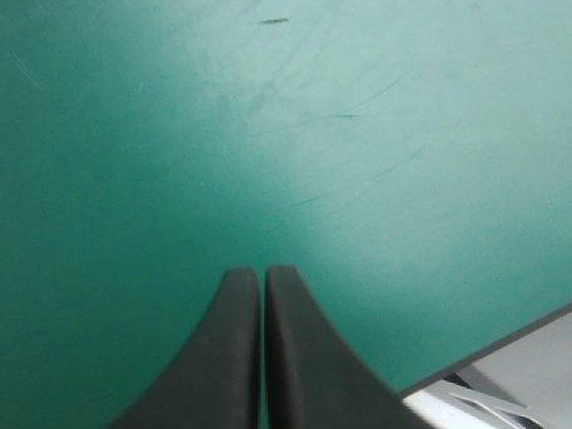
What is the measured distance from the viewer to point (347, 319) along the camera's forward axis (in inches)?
8.53

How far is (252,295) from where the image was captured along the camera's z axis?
0.104 metres

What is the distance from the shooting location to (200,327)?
0.094 m

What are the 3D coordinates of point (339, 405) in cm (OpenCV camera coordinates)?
(0.6, 2.2, 7.5)

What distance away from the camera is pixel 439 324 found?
0.220 meters

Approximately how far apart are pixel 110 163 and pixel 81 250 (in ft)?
0.102

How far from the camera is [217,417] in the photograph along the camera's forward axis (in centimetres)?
7.2

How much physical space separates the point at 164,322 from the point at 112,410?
0.114ft

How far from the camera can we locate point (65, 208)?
0.207 m

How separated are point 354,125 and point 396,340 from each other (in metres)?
0.075

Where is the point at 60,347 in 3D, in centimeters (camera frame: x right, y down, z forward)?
(-7.6, 4.4, 21.2)

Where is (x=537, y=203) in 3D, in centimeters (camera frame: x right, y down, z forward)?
(8.5, -0.4, 21.6)

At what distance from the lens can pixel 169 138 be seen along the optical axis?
207mm

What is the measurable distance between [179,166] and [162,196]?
0.012 m

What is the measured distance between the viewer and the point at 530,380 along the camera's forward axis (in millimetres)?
238

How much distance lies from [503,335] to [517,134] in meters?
0.069

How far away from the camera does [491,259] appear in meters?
0.218

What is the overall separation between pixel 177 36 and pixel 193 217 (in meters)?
0.062
